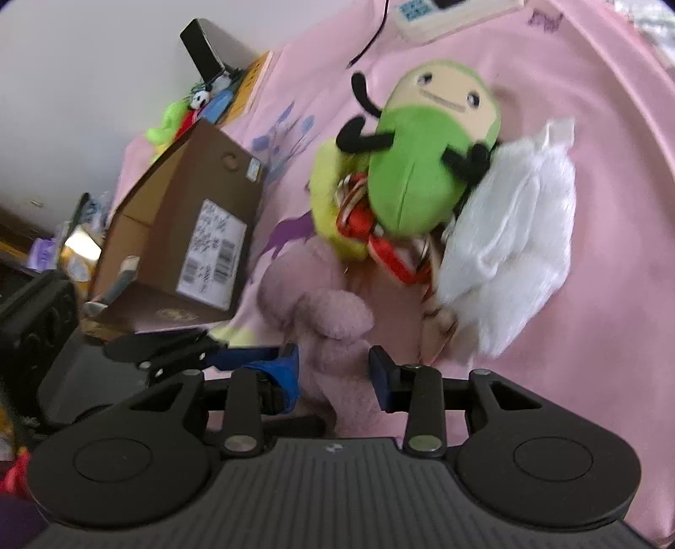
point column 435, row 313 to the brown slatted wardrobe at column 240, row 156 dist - not visible
pixel of the open cardboard box - column 185, row 227
point-to-point distance point column 254, row 148–the green plush doll at column 426, row 169 - 350 mm
point column 441, row 456 depth value - 53 mm
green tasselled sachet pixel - not in this picture
